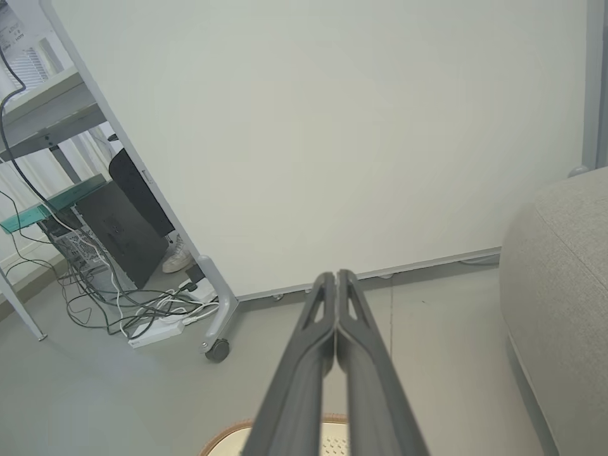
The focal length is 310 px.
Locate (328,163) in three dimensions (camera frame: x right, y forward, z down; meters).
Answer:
(0.053, 0.679, -0.142)

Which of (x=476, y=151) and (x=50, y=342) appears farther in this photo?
(x=50, y=342)

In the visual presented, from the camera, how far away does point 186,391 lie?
773mm

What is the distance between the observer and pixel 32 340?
141.3 centimetres

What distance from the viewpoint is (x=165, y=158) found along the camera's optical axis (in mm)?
741

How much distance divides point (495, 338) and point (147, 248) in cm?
151.4

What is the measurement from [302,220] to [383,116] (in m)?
0.305

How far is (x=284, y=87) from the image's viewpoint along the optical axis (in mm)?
616

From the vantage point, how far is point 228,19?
0.573 meters

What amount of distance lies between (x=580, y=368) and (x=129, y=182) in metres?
1.457

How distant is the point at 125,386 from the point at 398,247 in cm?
83.2

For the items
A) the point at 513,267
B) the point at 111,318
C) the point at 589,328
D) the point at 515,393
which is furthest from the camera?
the point at 111,318

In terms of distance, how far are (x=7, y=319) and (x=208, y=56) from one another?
2056 mm

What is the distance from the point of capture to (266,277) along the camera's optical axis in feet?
2.883

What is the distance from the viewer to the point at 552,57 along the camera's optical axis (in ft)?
1.651

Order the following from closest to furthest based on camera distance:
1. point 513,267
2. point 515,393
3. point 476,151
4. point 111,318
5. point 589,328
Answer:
point 589,328, point 513,267, point 515,393, point 476,151, point 111,318

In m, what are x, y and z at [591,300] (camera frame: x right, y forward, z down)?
(0.246, 0.242, 0.063)

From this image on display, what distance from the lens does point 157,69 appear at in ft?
2.108

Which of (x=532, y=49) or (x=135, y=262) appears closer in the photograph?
(x=532, y=49)

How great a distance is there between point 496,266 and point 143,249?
4.852ft

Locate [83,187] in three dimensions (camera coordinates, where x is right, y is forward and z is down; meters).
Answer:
(-0.924, 1.367, -0.172)

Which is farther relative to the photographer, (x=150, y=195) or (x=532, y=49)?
(x=150, y=195)

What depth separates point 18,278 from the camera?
195.3 centimetres
